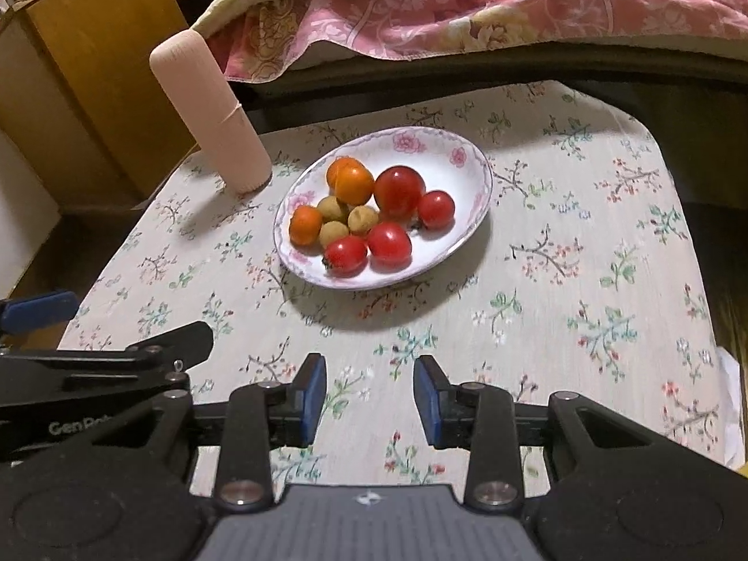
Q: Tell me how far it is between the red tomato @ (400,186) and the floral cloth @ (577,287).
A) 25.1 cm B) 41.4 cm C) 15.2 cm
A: C)
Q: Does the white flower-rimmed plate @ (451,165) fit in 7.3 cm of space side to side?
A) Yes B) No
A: B)
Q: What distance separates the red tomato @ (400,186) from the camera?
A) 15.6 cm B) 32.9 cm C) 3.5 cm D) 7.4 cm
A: B)
